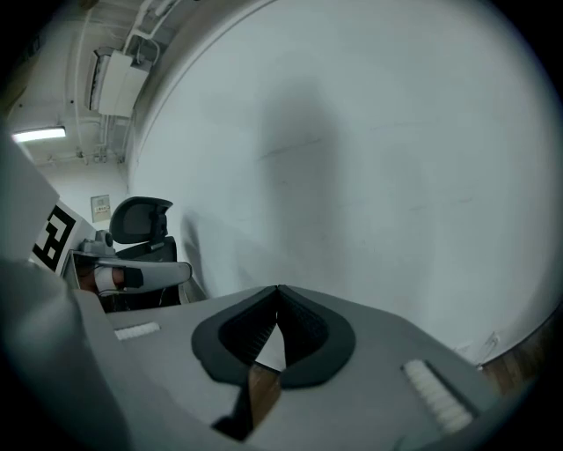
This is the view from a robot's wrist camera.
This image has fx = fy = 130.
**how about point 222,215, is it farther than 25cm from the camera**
yes

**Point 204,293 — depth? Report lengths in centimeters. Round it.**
73cm

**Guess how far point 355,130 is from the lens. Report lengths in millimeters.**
236mm

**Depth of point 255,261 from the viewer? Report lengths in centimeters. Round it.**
44cm

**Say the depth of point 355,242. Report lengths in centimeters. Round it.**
29cm

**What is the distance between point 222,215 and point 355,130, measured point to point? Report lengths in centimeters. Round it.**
49cm

